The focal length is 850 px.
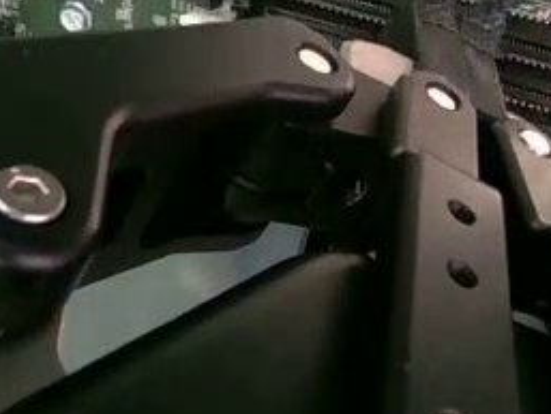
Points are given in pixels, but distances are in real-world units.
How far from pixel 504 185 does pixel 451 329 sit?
0.043 m

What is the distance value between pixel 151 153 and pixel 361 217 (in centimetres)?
3.1

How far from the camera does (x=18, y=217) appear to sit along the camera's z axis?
73 millimetres

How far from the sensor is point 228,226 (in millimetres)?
115

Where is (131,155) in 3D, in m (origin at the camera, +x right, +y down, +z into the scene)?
(-0.015, -0.006, 0.091)

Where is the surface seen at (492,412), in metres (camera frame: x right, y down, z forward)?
(0.017, 0.016, 0.069)

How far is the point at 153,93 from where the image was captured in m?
0.092

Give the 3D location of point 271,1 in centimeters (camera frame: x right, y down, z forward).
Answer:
(-0.1, -4.3, 17.4)

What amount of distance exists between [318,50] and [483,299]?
4.5 cm

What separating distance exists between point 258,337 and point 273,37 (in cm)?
4.6

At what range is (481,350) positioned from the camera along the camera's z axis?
0.075m

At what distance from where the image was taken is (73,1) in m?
0.200

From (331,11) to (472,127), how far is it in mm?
67

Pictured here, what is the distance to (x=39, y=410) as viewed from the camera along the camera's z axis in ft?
0.215

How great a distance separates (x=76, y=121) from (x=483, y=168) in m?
0.061

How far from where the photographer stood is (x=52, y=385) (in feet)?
0.228

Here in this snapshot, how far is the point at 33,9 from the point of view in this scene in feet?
0.681

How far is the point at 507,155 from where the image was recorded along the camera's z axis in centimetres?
11.7
